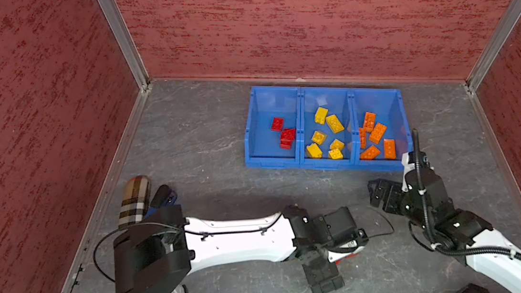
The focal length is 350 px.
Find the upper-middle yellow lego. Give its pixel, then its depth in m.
(321, 113), 1.121 m
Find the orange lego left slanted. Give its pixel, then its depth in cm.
(372, 152), 104.1 cm
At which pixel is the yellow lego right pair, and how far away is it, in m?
(317, 137), 1.069 m
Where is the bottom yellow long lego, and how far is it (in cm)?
(334, 123), 109.9 cm
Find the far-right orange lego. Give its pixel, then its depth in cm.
(369, 120), 110.6 cm
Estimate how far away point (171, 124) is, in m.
1.116
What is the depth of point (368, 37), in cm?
111.9
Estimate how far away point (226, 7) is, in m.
1.039
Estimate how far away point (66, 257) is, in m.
0.873
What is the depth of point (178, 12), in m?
1.059
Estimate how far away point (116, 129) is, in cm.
111.5
